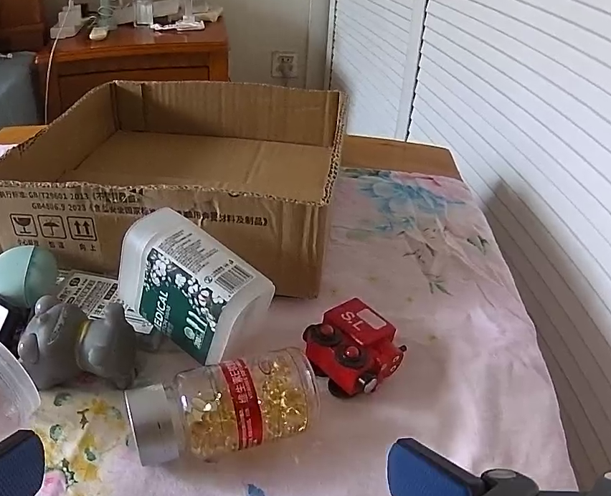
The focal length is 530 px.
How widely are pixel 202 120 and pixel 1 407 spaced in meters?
0.37

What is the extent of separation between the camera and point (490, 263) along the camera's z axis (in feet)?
1.39

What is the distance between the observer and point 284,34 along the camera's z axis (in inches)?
63.99

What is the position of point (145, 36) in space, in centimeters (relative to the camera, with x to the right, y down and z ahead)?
(-39.1, -55.8, 126.5)

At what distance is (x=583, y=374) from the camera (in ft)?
1.61

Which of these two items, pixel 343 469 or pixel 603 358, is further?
pixel 603 358

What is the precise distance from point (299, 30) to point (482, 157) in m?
1.11

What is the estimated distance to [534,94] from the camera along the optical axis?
0.57m

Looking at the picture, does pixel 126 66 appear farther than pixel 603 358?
Yes

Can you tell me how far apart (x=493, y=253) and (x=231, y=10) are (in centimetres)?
138.1

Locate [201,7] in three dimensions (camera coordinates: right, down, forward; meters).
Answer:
(-0.268, -0.691, 1.394)

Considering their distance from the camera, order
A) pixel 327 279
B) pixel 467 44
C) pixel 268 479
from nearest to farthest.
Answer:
1. pixel 268 479
2. pixel 327 279
3. pixel 467 44

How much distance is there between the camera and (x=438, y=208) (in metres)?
0.49

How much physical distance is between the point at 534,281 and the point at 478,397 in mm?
336

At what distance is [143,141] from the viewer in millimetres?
541

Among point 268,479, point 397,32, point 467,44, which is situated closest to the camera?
point 268,479

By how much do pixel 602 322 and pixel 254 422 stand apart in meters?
0.39

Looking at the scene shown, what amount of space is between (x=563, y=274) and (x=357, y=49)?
1.00m

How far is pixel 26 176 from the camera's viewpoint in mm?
398

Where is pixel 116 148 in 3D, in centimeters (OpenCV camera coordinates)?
(-19.2, -10.6, 52.4)

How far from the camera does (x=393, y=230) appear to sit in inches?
17.84

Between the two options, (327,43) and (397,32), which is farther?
(327,43)

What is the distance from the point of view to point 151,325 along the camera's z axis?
0.32m
